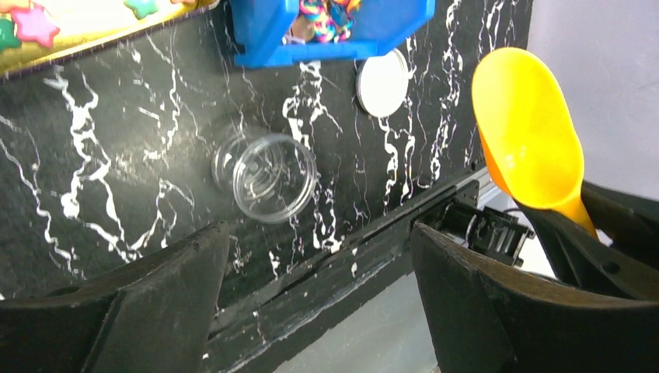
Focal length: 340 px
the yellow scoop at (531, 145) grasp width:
0.065 metres.
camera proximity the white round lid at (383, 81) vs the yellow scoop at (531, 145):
The yellow scoop.
